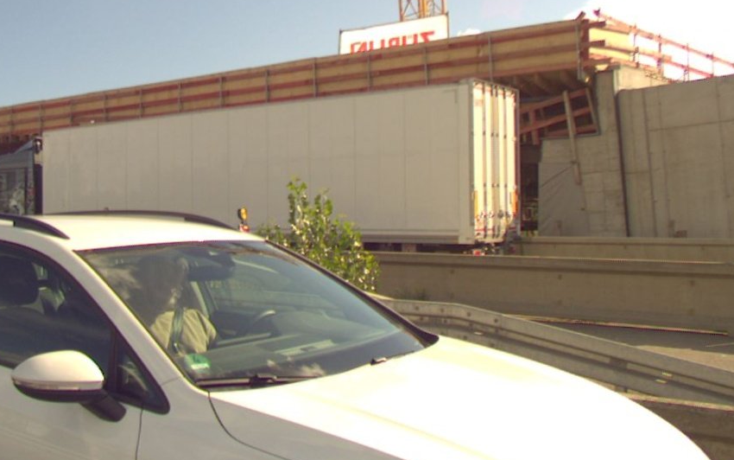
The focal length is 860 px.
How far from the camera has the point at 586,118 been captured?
27961 millimetres

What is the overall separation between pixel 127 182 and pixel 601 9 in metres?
13.7

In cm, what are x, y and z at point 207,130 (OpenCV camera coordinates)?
(-403, -244, 2166)

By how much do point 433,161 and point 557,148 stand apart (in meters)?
3.02

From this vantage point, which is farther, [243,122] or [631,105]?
[631,105]

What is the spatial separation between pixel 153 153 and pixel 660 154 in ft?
42.1

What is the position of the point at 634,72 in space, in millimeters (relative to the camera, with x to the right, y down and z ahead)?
(6806, -4064, 24731)

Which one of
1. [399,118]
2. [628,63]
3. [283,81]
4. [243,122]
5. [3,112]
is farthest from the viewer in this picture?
[3,112]

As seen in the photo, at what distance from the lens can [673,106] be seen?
77.2 ft

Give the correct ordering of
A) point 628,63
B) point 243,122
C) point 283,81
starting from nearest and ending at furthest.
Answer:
point 243,122, point 628,63, point 283,81

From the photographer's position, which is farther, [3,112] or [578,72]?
[3,112]

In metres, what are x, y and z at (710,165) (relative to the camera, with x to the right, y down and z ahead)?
(8.05, -1.55, 23.22)

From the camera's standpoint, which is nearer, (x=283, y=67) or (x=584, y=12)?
(x=584, y=12)

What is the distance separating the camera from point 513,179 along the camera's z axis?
704 inches

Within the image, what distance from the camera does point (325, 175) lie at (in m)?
19.9

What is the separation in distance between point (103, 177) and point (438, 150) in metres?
10.1

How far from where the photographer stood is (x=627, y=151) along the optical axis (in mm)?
23965

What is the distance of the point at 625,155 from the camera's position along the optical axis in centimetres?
2393

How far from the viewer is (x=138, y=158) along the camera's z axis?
22864 millimetres

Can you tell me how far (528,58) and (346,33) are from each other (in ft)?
17.8

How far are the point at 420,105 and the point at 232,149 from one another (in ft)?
16.7

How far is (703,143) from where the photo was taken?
2323cm

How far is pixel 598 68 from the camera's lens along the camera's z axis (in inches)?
928
